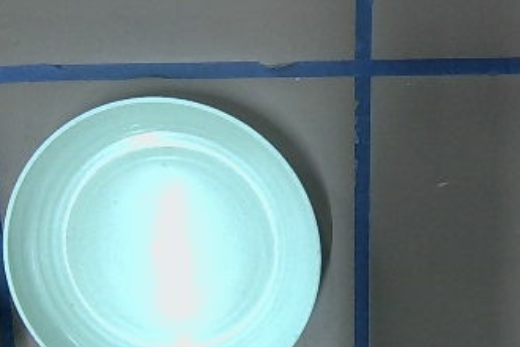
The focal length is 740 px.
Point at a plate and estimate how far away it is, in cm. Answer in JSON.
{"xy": [163, 249], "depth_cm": 47.4}
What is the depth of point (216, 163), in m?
0.457
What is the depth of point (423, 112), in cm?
45.8
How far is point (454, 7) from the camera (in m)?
0.444
